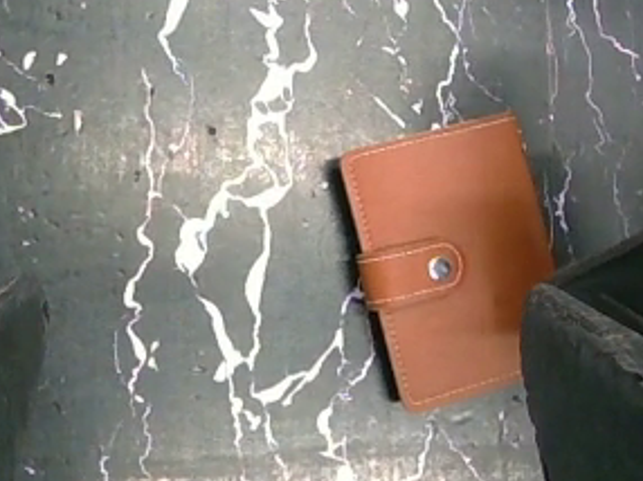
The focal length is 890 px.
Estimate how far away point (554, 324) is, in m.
0.133
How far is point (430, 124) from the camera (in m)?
0.363
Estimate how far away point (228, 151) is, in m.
0.343
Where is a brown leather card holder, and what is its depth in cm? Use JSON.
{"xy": [448, 216], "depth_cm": 34.4}
